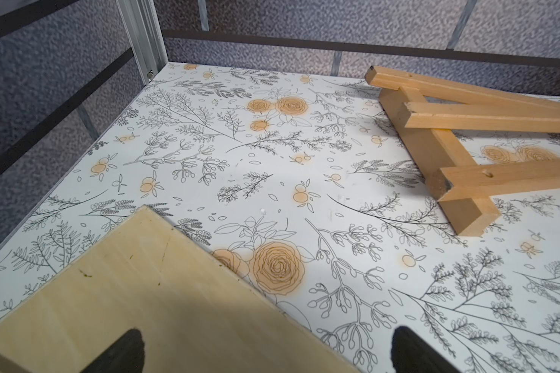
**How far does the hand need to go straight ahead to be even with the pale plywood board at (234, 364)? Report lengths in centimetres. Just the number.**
2.3

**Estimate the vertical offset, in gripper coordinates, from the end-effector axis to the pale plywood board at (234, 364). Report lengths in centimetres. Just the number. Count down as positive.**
+5.4

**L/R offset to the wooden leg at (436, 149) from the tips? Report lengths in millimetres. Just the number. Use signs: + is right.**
+152

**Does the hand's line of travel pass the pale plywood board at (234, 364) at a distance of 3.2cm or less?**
No

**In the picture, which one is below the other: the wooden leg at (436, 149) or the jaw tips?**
The jaw tips

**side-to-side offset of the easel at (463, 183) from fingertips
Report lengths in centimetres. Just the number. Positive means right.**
+13.7

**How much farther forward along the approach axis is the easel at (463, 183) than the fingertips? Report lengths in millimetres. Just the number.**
98

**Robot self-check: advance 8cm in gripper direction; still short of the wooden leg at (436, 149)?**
Yes

